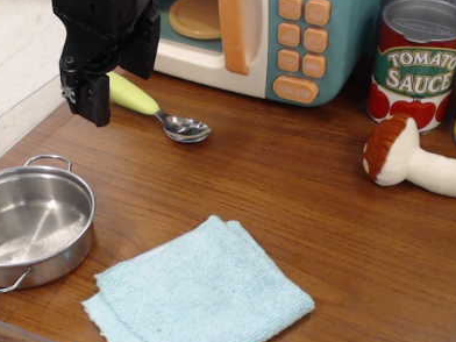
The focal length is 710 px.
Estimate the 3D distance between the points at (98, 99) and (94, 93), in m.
0.006
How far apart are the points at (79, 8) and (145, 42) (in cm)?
6.5
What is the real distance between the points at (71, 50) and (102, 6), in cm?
3.3
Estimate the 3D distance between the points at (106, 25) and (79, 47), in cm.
2.1
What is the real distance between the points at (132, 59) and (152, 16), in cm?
4.2
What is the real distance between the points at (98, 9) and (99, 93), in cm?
5.0
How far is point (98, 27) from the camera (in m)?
0.432
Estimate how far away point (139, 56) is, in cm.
49.7
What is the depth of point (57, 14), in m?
0.439
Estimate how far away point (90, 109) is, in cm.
47.2
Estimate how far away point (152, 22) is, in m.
0.471
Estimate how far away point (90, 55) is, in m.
0.427
